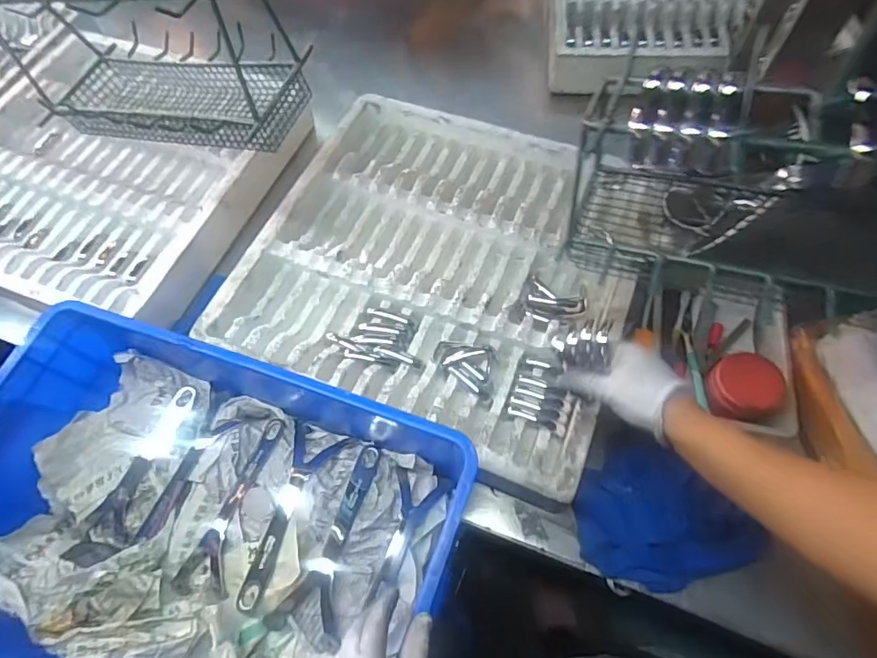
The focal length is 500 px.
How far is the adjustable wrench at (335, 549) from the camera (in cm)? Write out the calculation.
Edge pixels: (370, 445), (323, 634)
Actual span across the line of sight ≈ 22.7 cm
Span in pixels = sqrt((370 - 323)^2 + (634 - 445)^2) = 195 px
Distance = focal length * actual span / span in pixels = 500 * 22.7 / 195 = 58.2 cm
